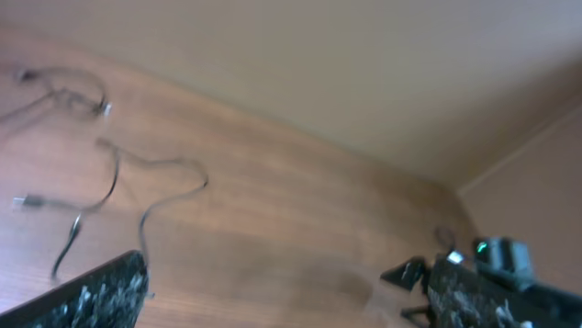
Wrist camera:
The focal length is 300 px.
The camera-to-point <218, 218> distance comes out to 0.561 m.
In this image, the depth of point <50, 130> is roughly 0.514 m.
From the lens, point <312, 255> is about 0.607 m away.
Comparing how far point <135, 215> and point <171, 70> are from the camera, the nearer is point <135, 215>.
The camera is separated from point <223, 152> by 0.675 m.
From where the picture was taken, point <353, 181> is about 0.842 m away.
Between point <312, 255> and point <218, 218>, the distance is 0.204 m.
